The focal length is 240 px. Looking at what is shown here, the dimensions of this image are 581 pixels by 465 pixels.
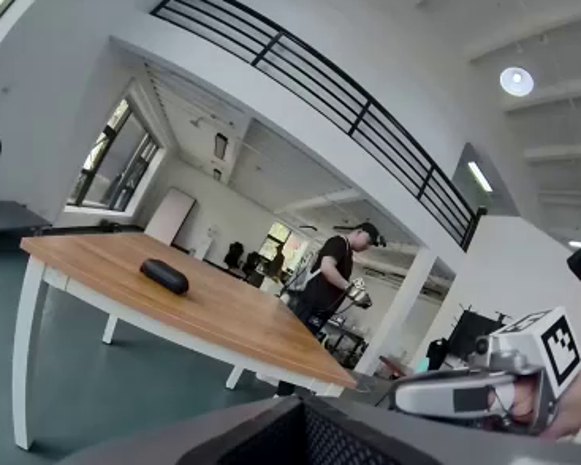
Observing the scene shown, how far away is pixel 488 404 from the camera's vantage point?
12.2 centimetres

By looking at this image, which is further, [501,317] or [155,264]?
[501,317]

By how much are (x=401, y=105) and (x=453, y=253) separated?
2.448m

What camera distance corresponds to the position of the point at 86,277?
0.472 m

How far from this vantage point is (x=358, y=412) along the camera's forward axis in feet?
0.259

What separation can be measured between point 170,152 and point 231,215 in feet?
6.780

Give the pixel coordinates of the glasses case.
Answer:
[167,277]

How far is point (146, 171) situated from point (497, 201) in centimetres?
734.6

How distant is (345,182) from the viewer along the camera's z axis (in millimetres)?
2987

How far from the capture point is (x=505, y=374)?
0.135 m

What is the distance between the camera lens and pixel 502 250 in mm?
2996

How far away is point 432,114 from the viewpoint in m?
3.205

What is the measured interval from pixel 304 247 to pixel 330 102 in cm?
341.4

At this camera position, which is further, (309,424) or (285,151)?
(285,151)

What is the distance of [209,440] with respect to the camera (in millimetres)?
57

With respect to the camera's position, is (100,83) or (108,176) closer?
(100,83)

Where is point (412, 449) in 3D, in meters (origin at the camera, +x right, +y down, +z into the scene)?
(0.038, 0.065, 0.050)

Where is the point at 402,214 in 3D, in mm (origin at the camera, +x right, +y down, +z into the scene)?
(1535, -281, 3150)
